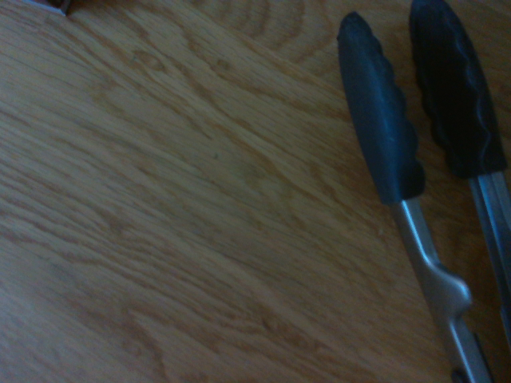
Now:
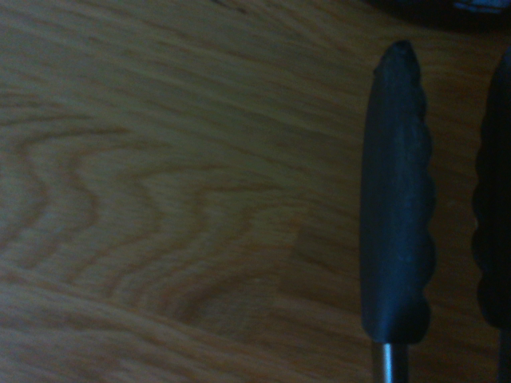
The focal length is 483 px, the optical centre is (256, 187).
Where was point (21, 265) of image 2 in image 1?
[312, 75]
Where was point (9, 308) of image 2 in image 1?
[300, 101]
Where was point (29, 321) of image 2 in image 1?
[312, 112]
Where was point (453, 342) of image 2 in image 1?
out of view
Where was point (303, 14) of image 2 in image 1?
out of view
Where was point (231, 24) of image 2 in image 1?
out of view
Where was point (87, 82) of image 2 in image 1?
out of view
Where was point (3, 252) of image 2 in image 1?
[302, 65]
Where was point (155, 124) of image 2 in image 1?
out of view
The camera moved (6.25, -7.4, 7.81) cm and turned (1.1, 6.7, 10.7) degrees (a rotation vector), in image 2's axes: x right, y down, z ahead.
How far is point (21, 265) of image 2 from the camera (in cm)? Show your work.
Match in image 1: (312, 75)
Lens distortion: small
Without the rotation = (312, 75) rotated by (-1.1, -6.7, -10.7) degrees = (235, 82)
Parallax in x = 235 - 21 = 214 px
Pixels from centre = 235 - 256 = -21 px
Depth = (focal length × move right - pixels from centre × move ahead) / parallax = (483 × 6.25 - (-21) × 7.81) / 214 = (3018.75 - (-164.01)) / 214 = 3182.76 / 214 = 14.9 cm
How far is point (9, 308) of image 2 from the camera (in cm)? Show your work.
Match in image 1: (300, 101)
Lens distortion: small
Without the rotation = (300, 101) rotated by (-1.1, -6.7, -10.7) degrees = (228, 109)
Parallax in x = 228 - 9 = 219 px
Pixels from centre = 228 - 256 = -28 px
Depth = (focal length × move right - pixels from centre × move ahead) / parallax = (483 × 6.25 - (-28) × 7.81) / 219 = (3018.75 - (-218.68)) / 219 = 3237.43 / 219 = 14.8 cm
